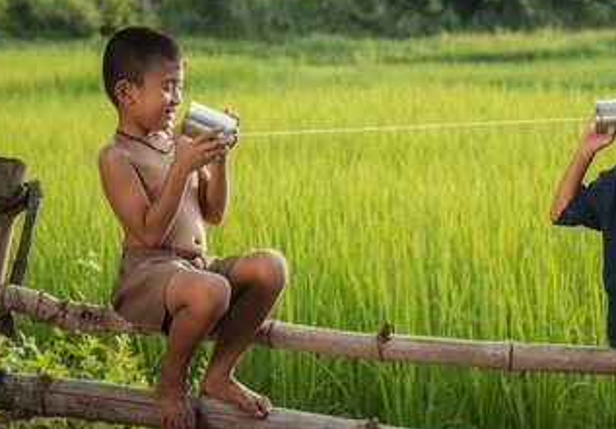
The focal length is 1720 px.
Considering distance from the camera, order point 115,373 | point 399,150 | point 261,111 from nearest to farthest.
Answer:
point 115,373 < point 399,150 < point 261,111

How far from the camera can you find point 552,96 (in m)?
9.15

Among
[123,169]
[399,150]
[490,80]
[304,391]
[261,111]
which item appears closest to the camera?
[123,169]

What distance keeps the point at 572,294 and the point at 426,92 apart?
16.6ft

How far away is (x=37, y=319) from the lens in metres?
2.99

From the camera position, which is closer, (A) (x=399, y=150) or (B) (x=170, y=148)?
(B) (x=170, y=148)

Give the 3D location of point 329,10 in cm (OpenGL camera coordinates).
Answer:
(19, 182, -1530)

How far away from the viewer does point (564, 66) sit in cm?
1155

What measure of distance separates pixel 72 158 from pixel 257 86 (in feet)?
10.9

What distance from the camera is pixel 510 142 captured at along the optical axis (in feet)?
23.8

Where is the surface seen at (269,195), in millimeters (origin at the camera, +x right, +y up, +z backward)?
(-138, 69, -6123)

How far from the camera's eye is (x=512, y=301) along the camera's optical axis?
14.0ft

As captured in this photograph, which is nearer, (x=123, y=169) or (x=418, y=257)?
(x=123, y=169)

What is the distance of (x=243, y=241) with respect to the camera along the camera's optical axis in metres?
5.52

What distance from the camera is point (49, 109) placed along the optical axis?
9.19 meters

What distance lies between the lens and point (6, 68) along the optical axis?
11495 mm

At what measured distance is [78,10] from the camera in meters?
14.5

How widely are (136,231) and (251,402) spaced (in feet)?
1.13

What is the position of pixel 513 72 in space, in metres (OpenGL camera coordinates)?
(1.35, 0.93, -11.20)

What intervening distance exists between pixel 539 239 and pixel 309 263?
2.23 ft

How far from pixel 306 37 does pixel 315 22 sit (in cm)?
74

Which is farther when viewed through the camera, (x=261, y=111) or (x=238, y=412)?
(x=261, y=111)

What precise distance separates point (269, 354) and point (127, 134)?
1851mm
